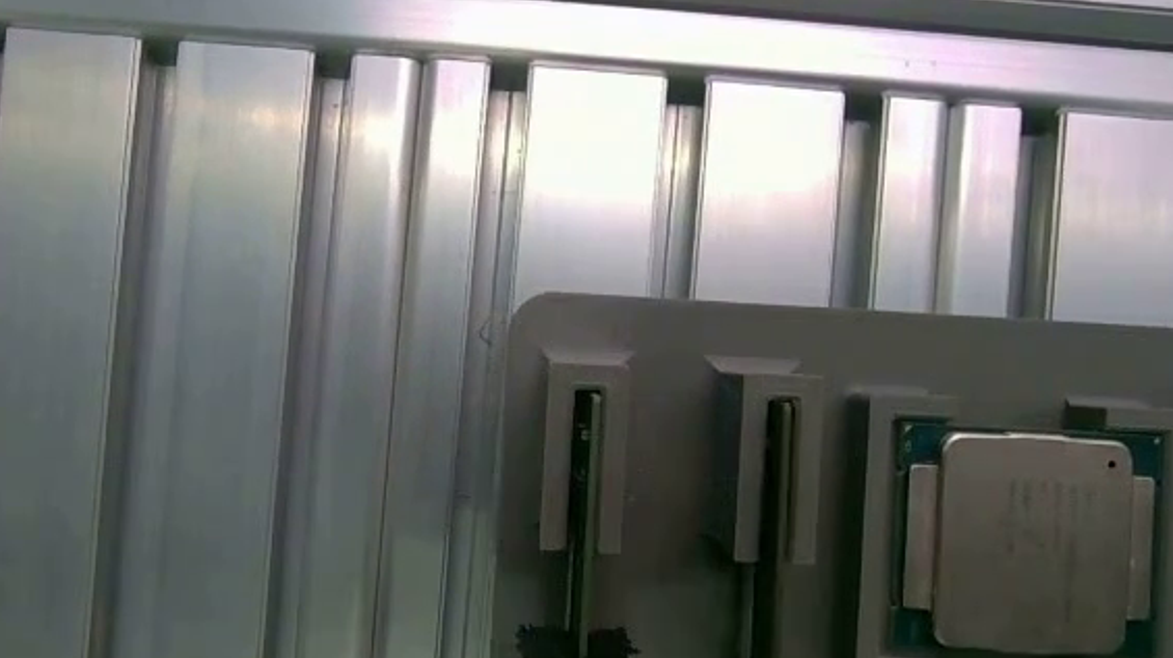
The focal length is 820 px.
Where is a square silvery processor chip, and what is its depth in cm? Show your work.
Location: (1032, 505)
Opposite edges: (1029, 653), (1036, 435)
Apparent size = √((1036 - 1029)² + (653 - 435)²) = 218 px
Actual size ≈ 4.3 cm
Depth = focal length × actual size / apparent size = 820 × 4.3 / 218 = 16.2 cm
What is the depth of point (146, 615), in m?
0.182
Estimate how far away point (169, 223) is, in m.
0.184
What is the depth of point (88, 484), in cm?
18.2
